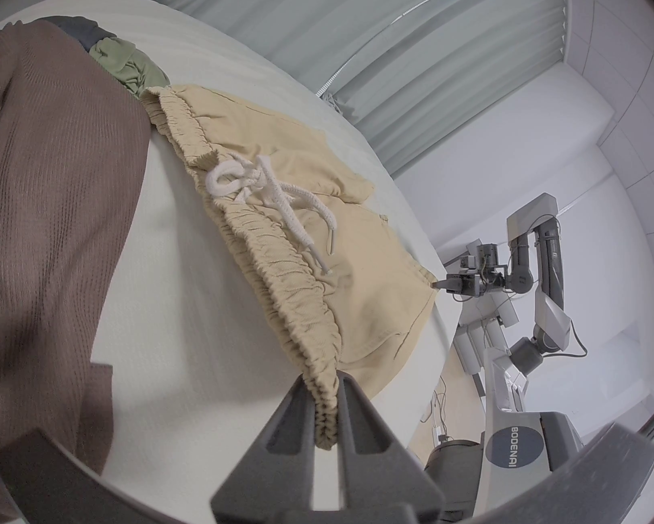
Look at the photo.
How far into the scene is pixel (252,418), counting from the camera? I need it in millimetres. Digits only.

110

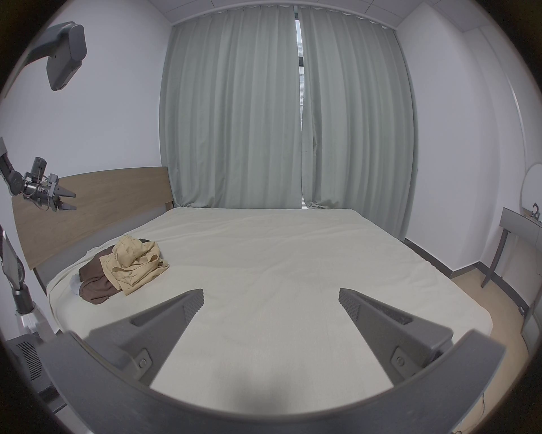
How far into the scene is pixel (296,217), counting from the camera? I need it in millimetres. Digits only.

1165

